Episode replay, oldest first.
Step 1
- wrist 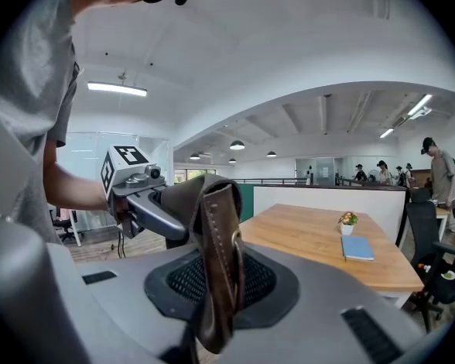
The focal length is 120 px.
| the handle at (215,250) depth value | 8.4 cm. |
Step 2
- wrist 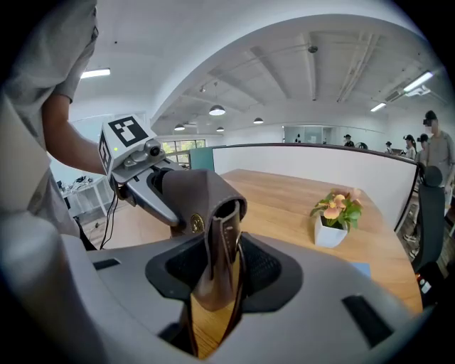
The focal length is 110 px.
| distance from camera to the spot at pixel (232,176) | 82.9 cm. |
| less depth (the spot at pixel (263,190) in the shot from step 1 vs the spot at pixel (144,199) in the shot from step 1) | The spot at pixel (144,199) in the shot from step 1. |
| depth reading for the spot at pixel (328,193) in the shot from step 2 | 44.3 cm. |
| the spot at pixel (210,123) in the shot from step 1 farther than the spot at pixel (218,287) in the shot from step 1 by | 224.2 cm. |
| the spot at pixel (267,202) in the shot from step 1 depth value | 152.8 cm. |
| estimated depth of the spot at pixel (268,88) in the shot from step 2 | 392.8 cm. |
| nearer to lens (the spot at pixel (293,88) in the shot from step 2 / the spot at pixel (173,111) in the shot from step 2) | The spot at pixel (293,88) in the shot from step 2. |
